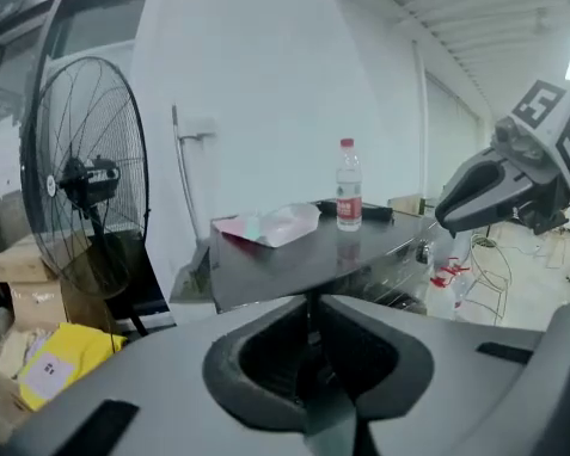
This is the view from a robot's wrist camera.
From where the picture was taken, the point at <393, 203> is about 1.37 m away.
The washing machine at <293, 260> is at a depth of 0.33 m.
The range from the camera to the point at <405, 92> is 1.12 m.
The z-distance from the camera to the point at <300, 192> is 1.02 m.
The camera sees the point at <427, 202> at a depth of 1.41 m.
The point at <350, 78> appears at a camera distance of 0.90 m.
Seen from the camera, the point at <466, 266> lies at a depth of 0.90 m.
